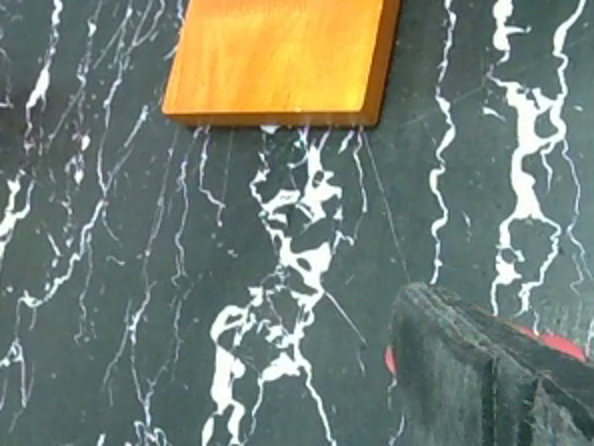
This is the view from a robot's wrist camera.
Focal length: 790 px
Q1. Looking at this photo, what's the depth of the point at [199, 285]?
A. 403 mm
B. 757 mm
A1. A

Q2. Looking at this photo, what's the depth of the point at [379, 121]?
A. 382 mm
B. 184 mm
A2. A

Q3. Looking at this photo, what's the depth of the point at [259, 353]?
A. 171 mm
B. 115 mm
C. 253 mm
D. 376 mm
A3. D

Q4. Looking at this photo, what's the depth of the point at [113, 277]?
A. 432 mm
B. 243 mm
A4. A

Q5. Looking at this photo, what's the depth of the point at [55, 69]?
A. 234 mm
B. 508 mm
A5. B

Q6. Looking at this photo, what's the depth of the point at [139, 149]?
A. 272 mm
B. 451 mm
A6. B

